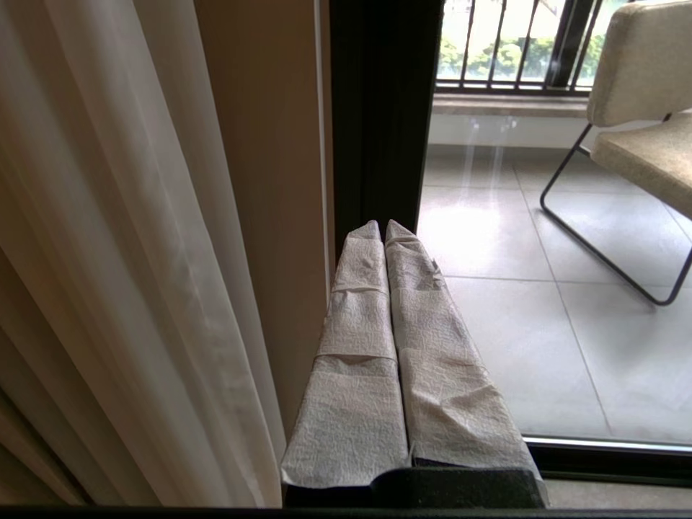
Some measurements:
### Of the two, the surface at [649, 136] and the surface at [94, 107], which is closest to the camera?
The surface at [94, 107].

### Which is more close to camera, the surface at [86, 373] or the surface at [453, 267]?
The surface at [86, 373].

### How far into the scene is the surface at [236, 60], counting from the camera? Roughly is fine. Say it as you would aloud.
Forty-three centimetres.

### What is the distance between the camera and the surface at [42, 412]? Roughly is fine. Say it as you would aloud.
Fifty-seven centimetres.

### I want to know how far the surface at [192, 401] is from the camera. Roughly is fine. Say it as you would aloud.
Fifty-five centimetres.

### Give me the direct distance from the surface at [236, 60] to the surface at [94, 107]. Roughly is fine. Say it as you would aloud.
Fifteen centimetres.

